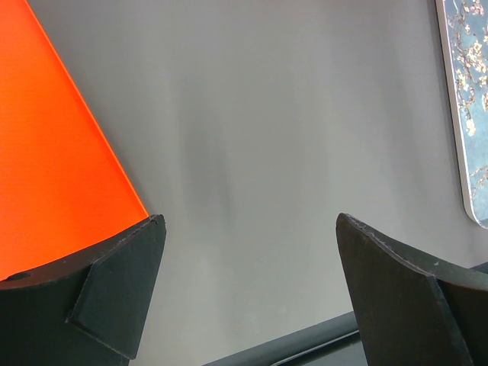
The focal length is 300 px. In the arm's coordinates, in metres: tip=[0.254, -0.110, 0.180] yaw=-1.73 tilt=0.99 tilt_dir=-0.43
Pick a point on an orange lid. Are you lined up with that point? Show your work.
Orange lid: pixel (69, 197)
Spot straight below the gripper: (191, 212)
Gap right in the picture ≈ -0.109 m
Gap up in the picture ≈ 0.014 m
Picture right, in the arm's axes = (cos(yaw), sin(yaw)) = (cos(-1.73), sin(-1.73)) = (-0.159, -0.987)
Picture up, in the arm's axes = (-sin(yaw), cos(yaw)) = (0.987, -0.159)
Move = gap right × picture right + gap up × picture up = -0.109 × (-0.159, -0.987) + 0.014 × (0.987, -0.159) = (0.031, 0.105) m
Target = tip + move = (0.254, -0.110) + (0.031, 0.105) = (0.285, -0.005) m
Distance to move = √(0.031² + 0.105²) = 0.109 m
Lined up (within 0.02 m)? 0.109 ≥ 0.02, so no
